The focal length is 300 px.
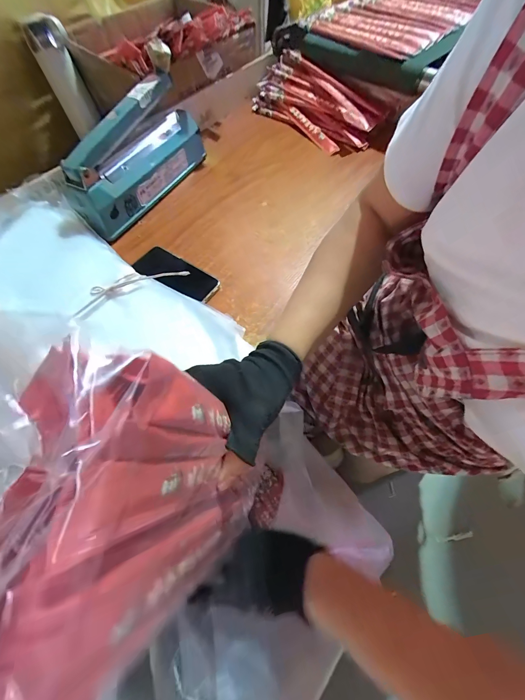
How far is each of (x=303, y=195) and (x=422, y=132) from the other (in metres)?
0.38

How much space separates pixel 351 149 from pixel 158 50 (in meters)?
0.41

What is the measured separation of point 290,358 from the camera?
27.7cm

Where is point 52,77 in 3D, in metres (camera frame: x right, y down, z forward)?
(-0.405, -0.526, 0.570)

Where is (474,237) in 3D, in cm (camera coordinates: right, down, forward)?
(14.8, -7.9, 20.7)

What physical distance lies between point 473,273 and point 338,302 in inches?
4.61

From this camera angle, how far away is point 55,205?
53.5 centimetres

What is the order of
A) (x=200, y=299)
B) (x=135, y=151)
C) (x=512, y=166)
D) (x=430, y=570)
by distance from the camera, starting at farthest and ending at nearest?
(x=430, y=570), (x=135, y=151), (x=200, y=299), (x=512, y=166)

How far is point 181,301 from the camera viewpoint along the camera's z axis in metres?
0.45

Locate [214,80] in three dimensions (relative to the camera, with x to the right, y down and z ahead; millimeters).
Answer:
(-106, -600, 659)

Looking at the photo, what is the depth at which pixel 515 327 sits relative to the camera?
0.599 ft

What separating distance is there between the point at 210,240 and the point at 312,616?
21.21 inches

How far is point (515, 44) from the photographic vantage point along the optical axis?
0.16m

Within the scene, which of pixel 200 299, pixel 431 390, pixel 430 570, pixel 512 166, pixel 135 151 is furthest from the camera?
pixel 430 570

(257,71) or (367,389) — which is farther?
(257,71)

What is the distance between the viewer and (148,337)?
17.68 inches

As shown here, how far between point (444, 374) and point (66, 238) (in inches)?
22.55

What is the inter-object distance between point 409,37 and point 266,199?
48.0 cm

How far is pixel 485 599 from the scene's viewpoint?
1.952 feet

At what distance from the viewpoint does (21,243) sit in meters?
0.50

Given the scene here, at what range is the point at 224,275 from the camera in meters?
0.50

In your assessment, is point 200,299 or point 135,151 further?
point 135,151

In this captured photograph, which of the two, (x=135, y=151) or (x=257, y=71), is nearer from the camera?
(x=135, y=151)
